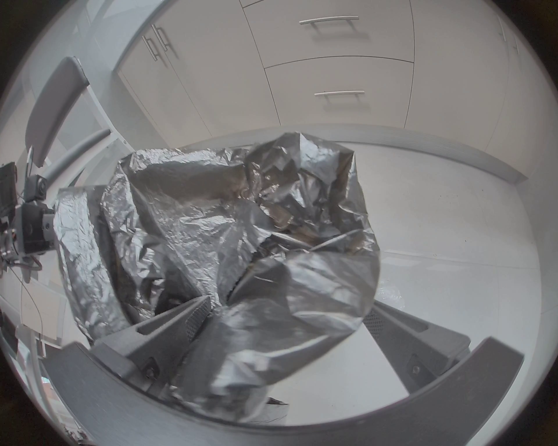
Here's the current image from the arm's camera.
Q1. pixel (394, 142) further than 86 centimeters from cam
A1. No

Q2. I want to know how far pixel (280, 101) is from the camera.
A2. Roughly 44.3 centimeters

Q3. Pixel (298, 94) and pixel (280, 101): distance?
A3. Roughly 7.0 centimeters

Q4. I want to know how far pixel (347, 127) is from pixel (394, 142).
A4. Roughly 20.9 centimeters

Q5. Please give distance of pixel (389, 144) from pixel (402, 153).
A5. Roughly 6.6 centimeters

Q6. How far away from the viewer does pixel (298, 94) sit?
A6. Roughly 40.5 centimeters

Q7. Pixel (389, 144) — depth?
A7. Roughly 48.3 centimeters

